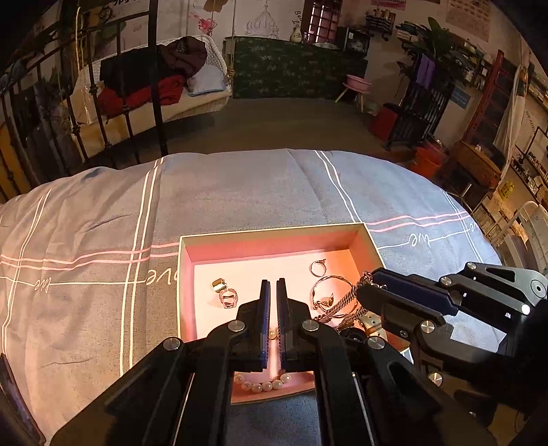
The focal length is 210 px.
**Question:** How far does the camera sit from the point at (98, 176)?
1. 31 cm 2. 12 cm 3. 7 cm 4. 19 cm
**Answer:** 1.

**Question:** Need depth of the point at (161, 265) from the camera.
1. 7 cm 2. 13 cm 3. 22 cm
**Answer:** 3.

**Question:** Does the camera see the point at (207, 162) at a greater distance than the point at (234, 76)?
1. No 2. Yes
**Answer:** 1.

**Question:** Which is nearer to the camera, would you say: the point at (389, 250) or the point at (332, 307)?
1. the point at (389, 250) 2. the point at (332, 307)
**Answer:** 2.

